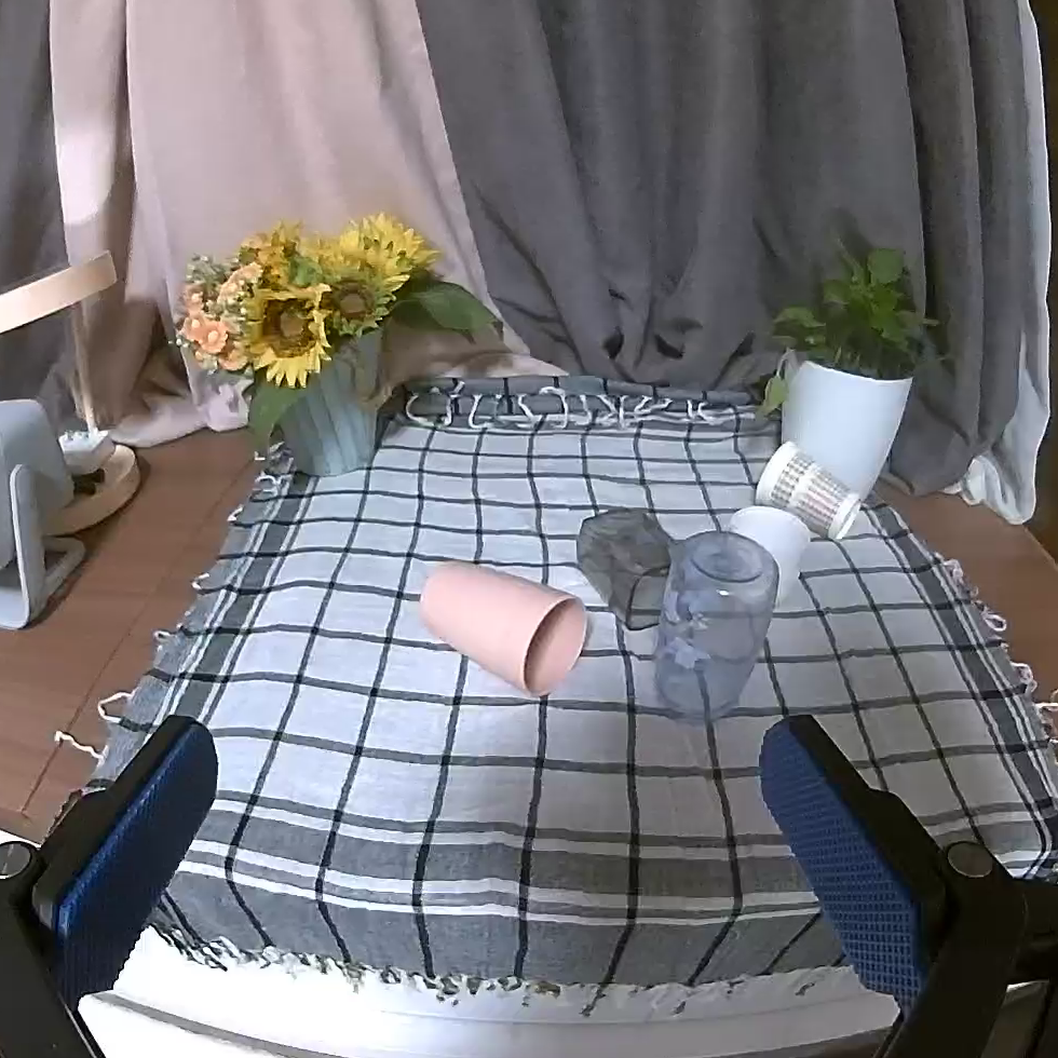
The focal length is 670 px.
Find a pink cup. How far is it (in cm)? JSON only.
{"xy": [503, 623], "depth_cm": 43.2}
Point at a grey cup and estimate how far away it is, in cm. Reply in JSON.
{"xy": [625, 555], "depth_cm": 50.0}
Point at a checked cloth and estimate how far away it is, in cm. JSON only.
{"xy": [388, 770], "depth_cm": 40.5}
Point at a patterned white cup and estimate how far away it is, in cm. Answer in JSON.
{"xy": [808, 488], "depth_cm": 58.4}
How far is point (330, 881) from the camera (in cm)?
33.6
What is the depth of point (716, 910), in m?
0.315
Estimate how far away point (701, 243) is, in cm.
64.1
